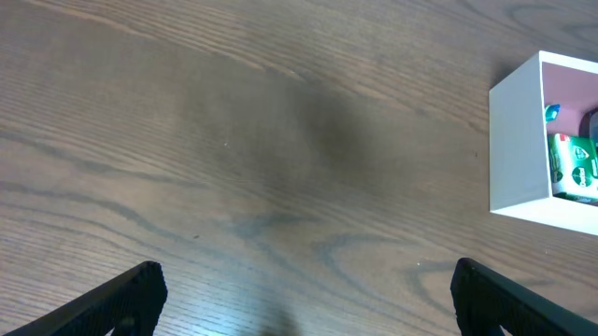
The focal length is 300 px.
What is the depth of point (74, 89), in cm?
38.1
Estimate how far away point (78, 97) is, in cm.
37.9
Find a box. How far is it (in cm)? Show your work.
Position in the image: (555, 78)
Edges: (543, 51), (543, 223)
Size in pixels = 223 - 51 = 172 px
Physical size ≈ 21.4 cm
Depth = focal length × physical size / size in pixels = 300 × 21.4 / 172 = 37.3 cm
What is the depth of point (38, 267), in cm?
31.9
